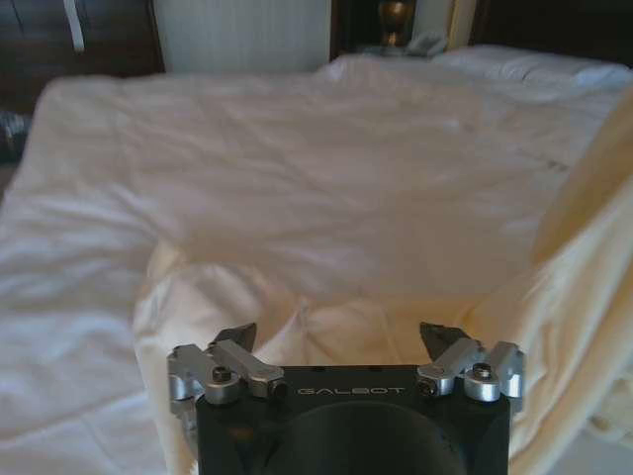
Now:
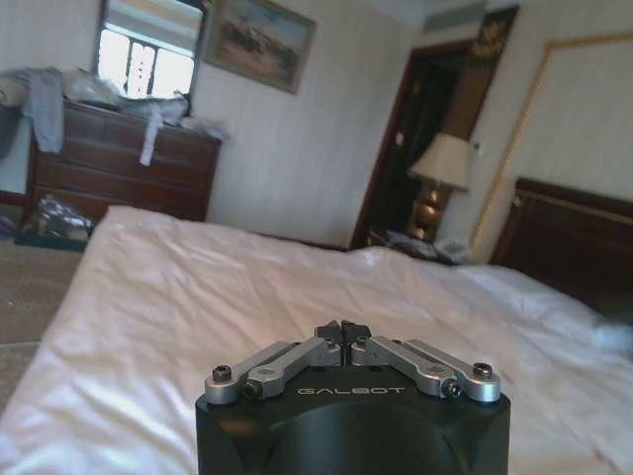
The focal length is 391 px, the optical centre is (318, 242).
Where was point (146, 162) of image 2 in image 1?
[81, 45]
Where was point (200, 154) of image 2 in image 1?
[135, 20]
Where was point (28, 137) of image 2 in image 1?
out of view
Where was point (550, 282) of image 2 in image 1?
[534, 46]
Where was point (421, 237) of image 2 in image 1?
[394, 42]
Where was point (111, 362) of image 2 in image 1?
[63, 187]
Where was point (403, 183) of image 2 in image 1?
out of view
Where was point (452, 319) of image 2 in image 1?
[417, 97]
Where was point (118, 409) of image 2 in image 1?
[75, 215]
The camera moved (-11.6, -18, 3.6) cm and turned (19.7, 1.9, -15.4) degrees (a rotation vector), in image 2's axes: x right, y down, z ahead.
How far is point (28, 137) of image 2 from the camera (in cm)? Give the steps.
Match in image 1: out of view, so can't triangulate
Depth ≈ 278.1 cm
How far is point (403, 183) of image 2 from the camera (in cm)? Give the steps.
Match in image 1: out of view, so can't triangulate
Depth ≈ 391.4 cm
